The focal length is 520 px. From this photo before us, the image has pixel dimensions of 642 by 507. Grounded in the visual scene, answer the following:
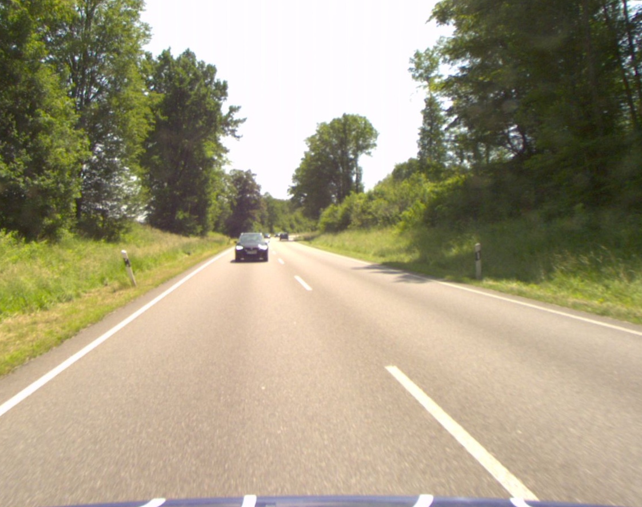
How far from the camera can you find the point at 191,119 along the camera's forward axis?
1960 inches

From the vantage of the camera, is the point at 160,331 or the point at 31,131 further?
the point at 31,131

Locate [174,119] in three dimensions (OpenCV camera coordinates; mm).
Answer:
(-14145, -12680, 47431)

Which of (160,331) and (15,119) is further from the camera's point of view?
(15,119)

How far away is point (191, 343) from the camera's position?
25.5ft

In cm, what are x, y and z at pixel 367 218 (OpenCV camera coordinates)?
(497, -422, 6320)

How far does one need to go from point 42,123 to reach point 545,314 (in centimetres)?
1754

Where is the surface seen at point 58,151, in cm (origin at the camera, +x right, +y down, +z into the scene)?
(-1050, -407, 1929)

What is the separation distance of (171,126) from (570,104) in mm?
39343

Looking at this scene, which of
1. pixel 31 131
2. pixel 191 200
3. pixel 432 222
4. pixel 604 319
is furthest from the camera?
pixel 191 200

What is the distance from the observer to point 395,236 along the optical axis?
4330 cm

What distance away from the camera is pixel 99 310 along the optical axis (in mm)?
10497

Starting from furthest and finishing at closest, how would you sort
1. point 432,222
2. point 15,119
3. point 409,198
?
point 409,198 → point 432,222 → point 15,119

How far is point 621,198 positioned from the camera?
22.6m

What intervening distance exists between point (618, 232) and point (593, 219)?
4.54 metres

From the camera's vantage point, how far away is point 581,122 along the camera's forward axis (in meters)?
25.8

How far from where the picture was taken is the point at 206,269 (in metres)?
22.5

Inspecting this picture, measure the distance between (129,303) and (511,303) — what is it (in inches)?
330

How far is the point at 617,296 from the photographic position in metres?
11.9

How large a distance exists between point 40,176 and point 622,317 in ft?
63.8

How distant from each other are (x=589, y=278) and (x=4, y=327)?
13270mm

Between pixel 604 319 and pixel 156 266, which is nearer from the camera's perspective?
pixel 604 319

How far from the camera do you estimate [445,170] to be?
38.5m
